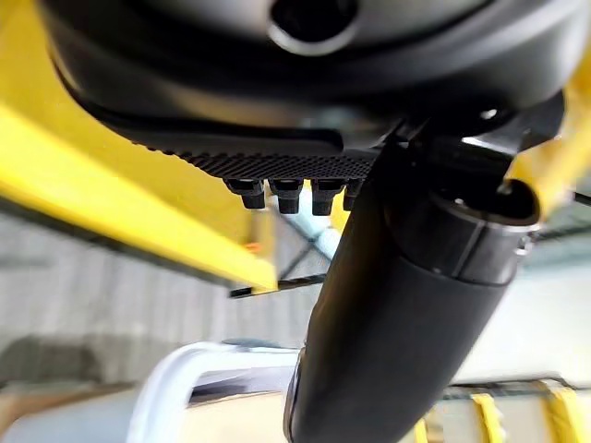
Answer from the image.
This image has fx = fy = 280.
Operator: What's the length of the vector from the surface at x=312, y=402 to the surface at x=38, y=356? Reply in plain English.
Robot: Approximately 0.657 metres.
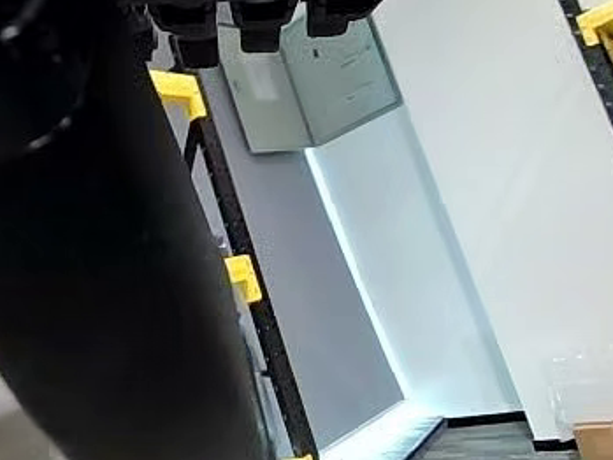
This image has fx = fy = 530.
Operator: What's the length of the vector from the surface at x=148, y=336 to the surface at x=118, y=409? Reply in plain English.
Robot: Approximately 0.012 metres.
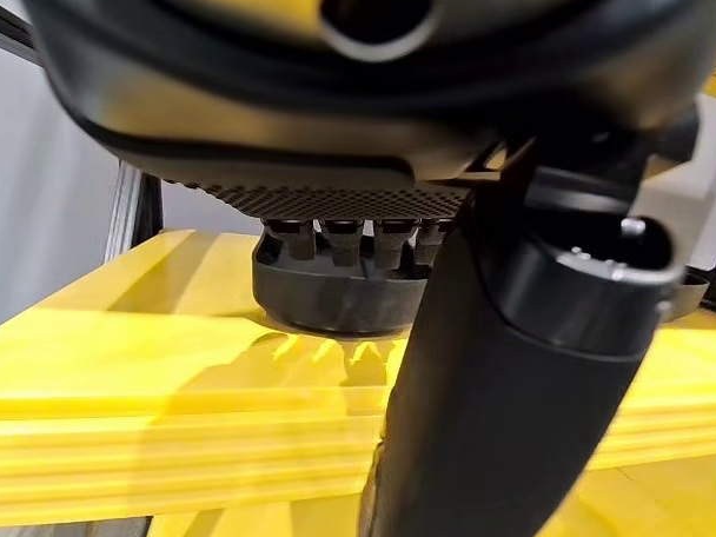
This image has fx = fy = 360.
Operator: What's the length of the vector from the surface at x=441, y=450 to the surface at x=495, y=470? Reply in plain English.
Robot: Approximately 0.010 metres.
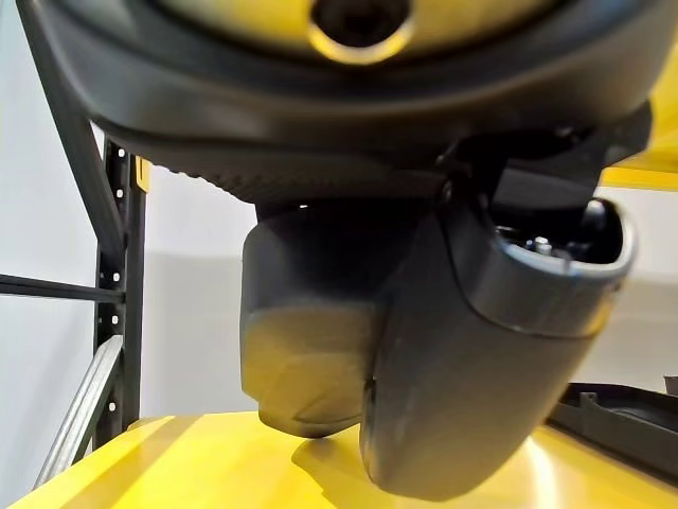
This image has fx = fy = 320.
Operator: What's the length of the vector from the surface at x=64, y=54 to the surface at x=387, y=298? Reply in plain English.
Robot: Approximately 0.072 metres.
